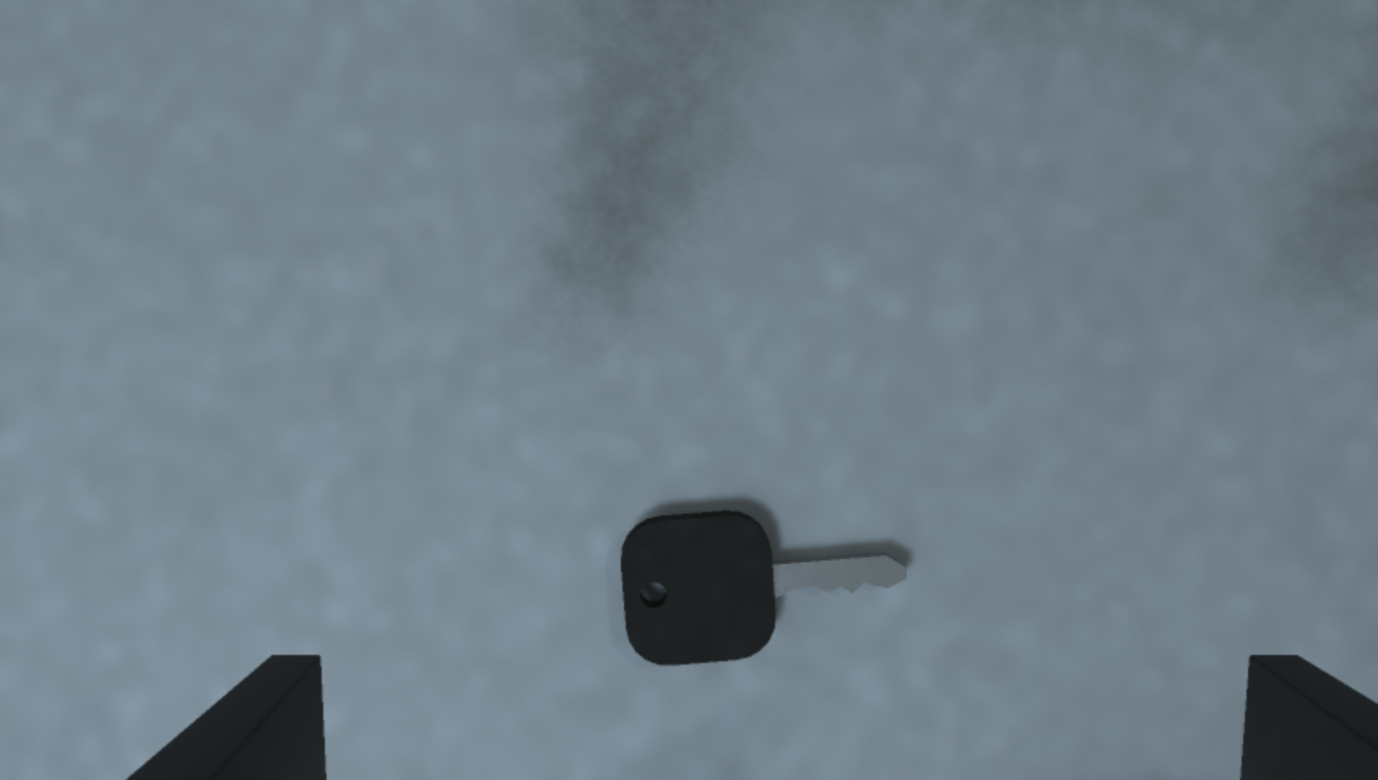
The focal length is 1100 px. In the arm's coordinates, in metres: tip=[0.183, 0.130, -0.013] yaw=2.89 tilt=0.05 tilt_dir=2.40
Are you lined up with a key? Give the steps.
Key: at (722, 585)
Going straight down, the gripper lands at: (735, 550)
Gap right in the image ≈ -0.003 m
Gap up in the image ≈ -0.006 m
Image right, in the arm's axes = (cos(yaw), sin(yaw)) = (cos(2.89), sin(2.89)) = (-0.969, 0.249)
Image up, in the arm's axes = (-sin(yaw), cos(yaw)) = (-0.249, -0.969)
Move = gap right × image right + gap up × image up = -0.003 × (-0.969, 0.249) + (-0.006) × (-0.249, -0.969) = (0.004, 0.005) m
New position = tip + move = (0.183, 0.130) + (0.004, 0.005) = (0.187, 0.135) m
Length of the move = √(0.004² + 0.005²) = 0.006 m
Lined up (within 0.02 m)? 0.006 < 0.02, so yes
